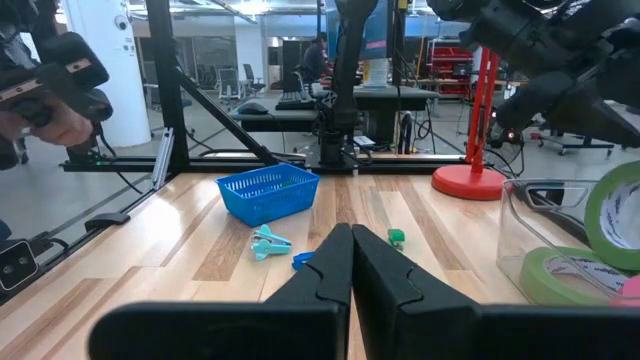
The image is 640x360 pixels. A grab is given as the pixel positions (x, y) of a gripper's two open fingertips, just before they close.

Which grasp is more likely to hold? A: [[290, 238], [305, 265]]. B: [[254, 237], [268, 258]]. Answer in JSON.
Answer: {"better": "B", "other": "slips"}

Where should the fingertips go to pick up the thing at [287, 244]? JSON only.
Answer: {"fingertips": [[235, 258], [290, 236]]}

